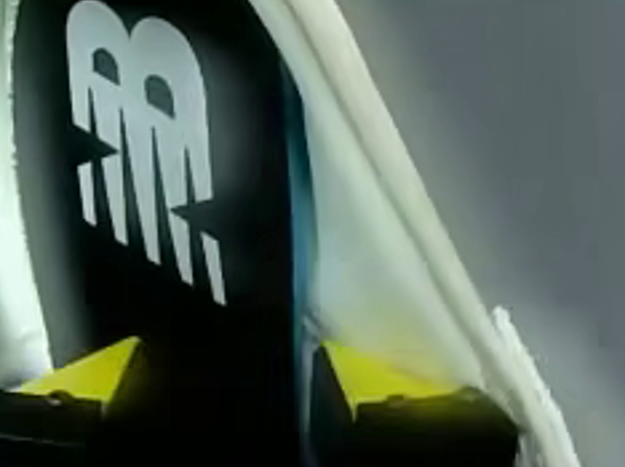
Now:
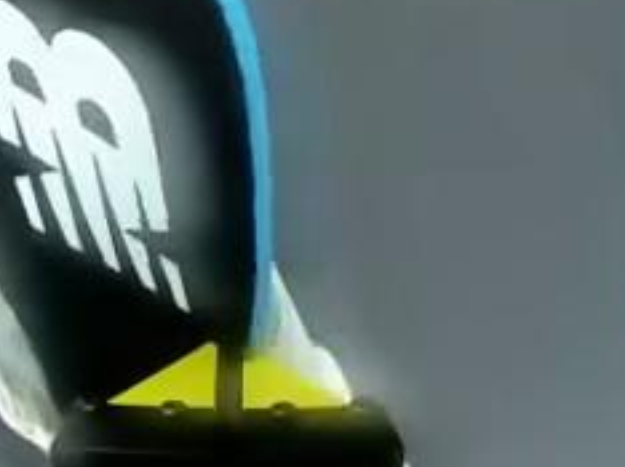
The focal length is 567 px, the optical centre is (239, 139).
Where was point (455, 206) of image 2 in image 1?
[600, 340]
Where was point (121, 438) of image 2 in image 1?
on the gripper
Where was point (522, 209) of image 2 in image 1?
out of view
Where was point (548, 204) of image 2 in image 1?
out of view
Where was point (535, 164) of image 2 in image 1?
out of view
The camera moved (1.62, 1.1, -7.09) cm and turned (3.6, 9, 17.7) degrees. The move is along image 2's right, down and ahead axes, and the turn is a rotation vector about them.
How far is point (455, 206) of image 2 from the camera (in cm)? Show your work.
Match in image 1: (600, 340)
Lens distortion: too large to triangulate
Estimated depth: about 23.8 cm
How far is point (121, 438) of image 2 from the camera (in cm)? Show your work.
Match in image 1: it moves with the camera, so can't triangulate
Estimated depth: about 7.6 cm
